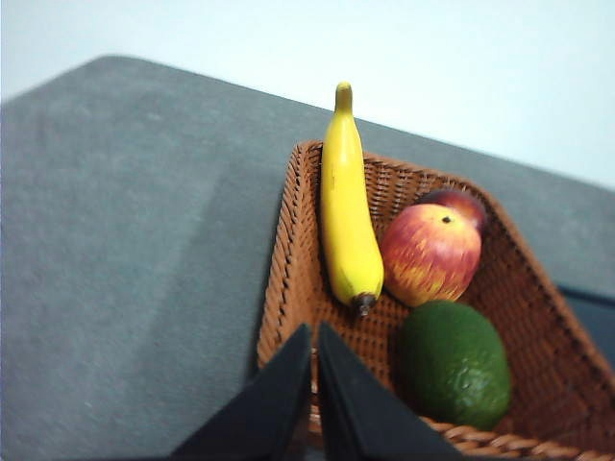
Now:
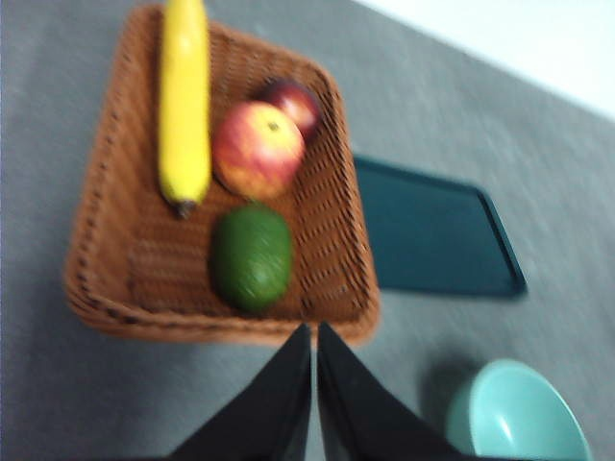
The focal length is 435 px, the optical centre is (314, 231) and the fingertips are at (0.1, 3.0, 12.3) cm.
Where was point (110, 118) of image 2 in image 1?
[289, 220]
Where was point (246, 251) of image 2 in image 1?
[450, 345]
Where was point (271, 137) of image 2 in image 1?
[447, 229]
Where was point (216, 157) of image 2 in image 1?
[386, 260]
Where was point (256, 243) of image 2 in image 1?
[461, 335]
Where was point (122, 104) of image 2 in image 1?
[297, 212]
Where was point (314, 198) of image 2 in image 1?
[499, 308]
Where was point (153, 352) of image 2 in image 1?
out of view
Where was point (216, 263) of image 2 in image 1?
[407, 371]
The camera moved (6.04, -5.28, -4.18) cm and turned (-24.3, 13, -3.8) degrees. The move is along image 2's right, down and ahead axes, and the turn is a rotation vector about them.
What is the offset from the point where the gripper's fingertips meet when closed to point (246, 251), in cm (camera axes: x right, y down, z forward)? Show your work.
In image 1: (450, 345)
Lens distortion: small
Without the rotation = (450, 345) rotated by (24.3, -13, 3.8) degrees = (343, 161)
Parallax in x = 343 - 246 = 97 px
Pixels from centre = 343 - 314 = 29 px
Depth = (focal length * move right - pixels from centre * move ahead) / parallax = (435 * 6.04 - 29 * (-4.18)) / 97 = (2627.4 - (-121.22)) / 97 = 2748.62 / 97 = 28.3 cm
Right of the camera = (x - centre x) * depth / focal length = (246 - 314) * 28.3 / 435 = -4.4 cm
Down from the camera = (y - centre y) * depth / focal length = (251 - 231) * 28.3 / 435 = 1.3 cm
Offset = (right, down, depth) - fingertips = (-4.4, 1.3, 28.3) - (0.1, 3.0, 12.3) = (-4.5, -1.7, 16.0) cm
Is that point where the fingertips would close? no
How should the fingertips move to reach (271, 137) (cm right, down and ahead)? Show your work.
In image 1: (447, 229)
Lens distortion: small
Without the rotation = (447, 229) rotated by (24.3, -13, 3.8) degrees = (357, 42)
Parallax in y = 42 - 137 = -95 px
Pixels from centre = 42 - 231 = -189 px
Depth = (focal length * move down - pixels from centre * move ahead) / parallax = (435 * (-5.28) - (-189) * (-4.18)) / (-95) = (-2296.8 - 790.02) / (-95) = -3086.82 / (-95) = 32.5 cm
Right of the camera = (x - centre x) * depth / focal length = (271 - 314) * 32.5 / 435 = -3.2 cm
Down from the camera = (y - centre y) * depth / focal length = (137 - 231) * 32.5 / 435 = -7.0 cm
Offset = (right, down, depth) - fingertips = (-3.2, -7.0, 32.5) - (0.1, 3.0, 12.3) = (-3.3, -10.0, 20.2) cm
Is that point where the fingertips would close? no
